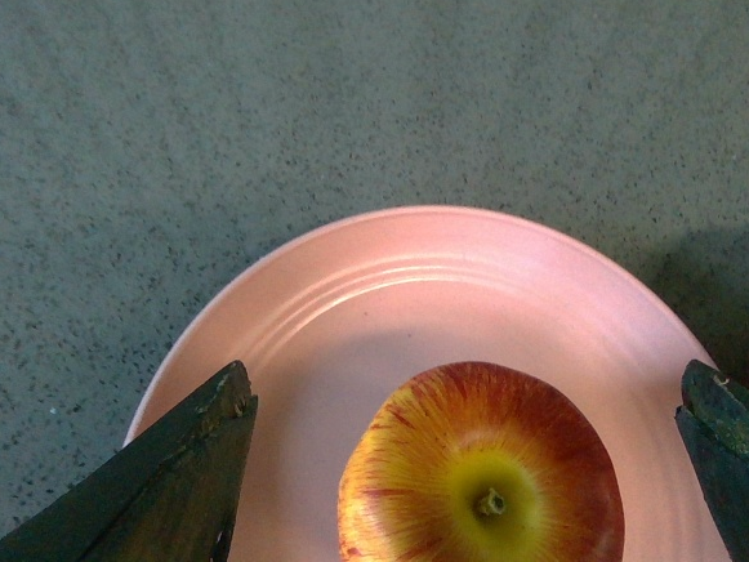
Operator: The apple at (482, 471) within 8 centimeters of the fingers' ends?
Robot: yep
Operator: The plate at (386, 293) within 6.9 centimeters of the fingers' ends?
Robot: nope
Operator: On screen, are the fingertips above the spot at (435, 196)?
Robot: nope
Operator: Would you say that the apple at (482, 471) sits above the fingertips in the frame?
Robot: nope
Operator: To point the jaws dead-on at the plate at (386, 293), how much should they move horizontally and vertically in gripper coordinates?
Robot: 1.9 centimeters to the left, 4.5 centimeters down
